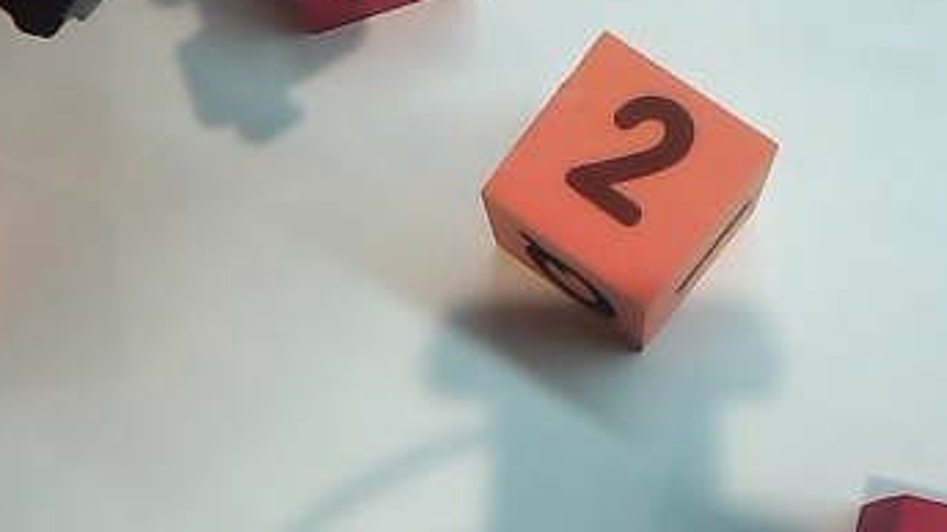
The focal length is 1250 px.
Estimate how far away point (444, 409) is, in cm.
34.5
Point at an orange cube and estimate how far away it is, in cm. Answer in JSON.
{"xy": [623, 188], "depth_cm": 29.8}
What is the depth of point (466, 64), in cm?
36.3
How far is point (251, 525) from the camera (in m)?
0.347
